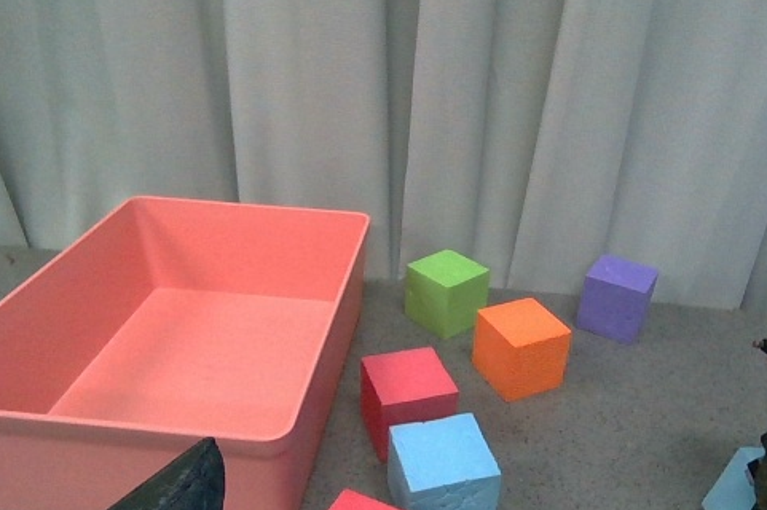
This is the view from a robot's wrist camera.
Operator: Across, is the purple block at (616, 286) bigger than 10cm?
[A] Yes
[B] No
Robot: [B] No
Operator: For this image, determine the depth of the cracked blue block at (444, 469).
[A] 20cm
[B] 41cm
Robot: [B] 41cm
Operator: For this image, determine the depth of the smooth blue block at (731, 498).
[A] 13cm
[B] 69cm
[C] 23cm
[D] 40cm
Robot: [D] 40cm
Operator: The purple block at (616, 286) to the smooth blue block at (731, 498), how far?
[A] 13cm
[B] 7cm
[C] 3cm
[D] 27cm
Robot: [D] 27cm
